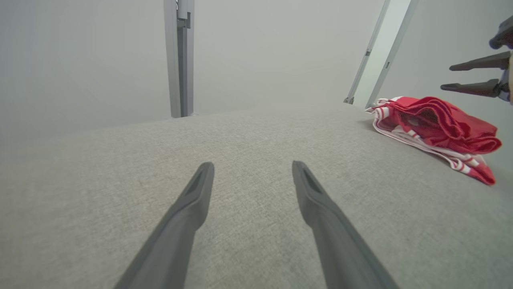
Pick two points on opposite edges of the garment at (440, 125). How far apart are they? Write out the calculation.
True span ≈ 7.6 cm
Edge pixels: (427, 152), (451, 104)
Apparent span = √((451 − 427)² + (152 − 104)²) = 54 px
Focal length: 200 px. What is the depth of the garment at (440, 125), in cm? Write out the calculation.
Distance = focal length × true span ÷ apparent span = 200 × 7.6 ÷ 54 = 28.1 cm
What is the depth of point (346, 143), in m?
0.26
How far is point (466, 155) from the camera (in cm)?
26.0
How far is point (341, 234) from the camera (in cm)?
6.5
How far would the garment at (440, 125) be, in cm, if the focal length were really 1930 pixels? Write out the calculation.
Distance = focal length × true span ÷ apparent span = 1930 × 7.6 ÷ 54 = 271.6 cm
